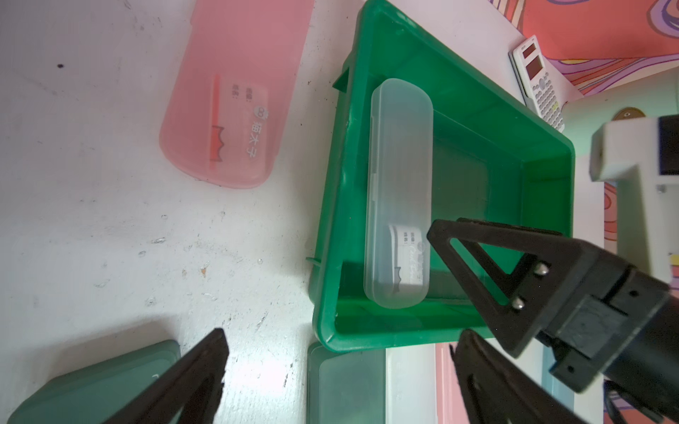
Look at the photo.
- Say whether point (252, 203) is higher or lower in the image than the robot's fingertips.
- Higher.
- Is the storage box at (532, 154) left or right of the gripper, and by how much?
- Right: 29.1 centimetres.
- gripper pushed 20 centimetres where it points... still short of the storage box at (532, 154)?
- Yes.
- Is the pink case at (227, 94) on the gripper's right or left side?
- Left.
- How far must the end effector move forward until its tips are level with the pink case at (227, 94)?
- 12.4 centimetres.
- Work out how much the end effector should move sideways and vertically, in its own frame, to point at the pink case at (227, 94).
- Left: 8.1 centimetres, up: 7.9 centimetres.
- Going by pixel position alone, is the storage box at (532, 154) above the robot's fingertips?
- Yes.
